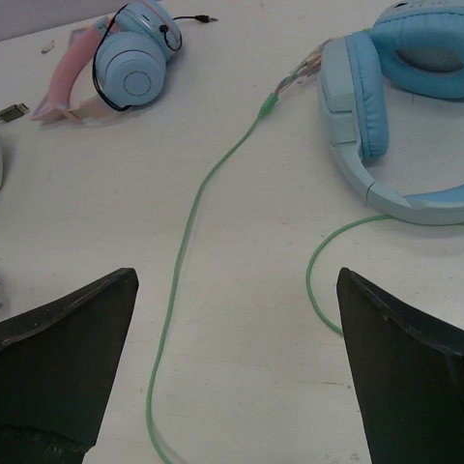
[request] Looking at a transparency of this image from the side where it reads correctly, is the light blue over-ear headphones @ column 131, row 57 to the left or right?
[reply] left
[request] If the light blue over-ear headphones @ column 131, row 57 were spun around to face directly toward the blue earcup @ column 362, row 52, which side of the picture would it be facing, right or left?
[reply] right
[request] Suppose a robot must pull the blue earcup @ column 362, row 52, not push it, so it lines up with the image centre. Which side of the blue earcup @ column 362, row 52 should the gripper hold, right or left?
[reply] left
